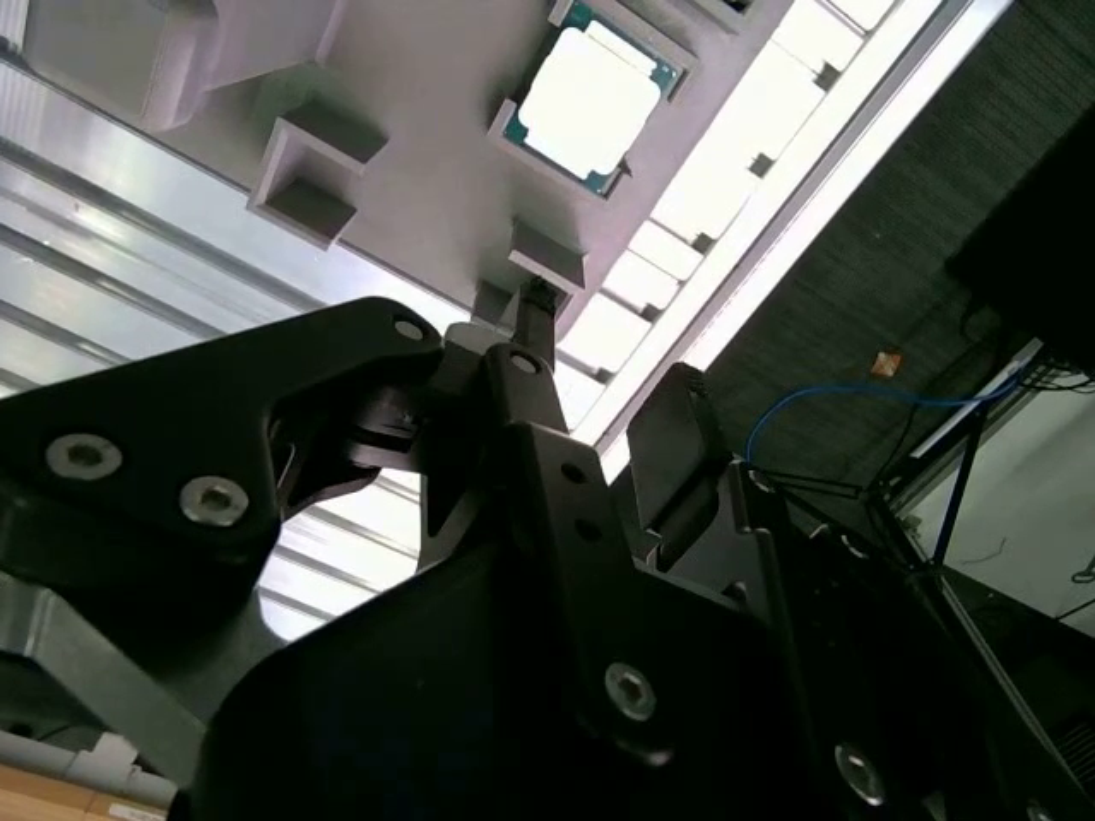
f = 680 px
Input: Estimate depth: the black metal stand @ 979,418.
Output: 108.7 centimetres
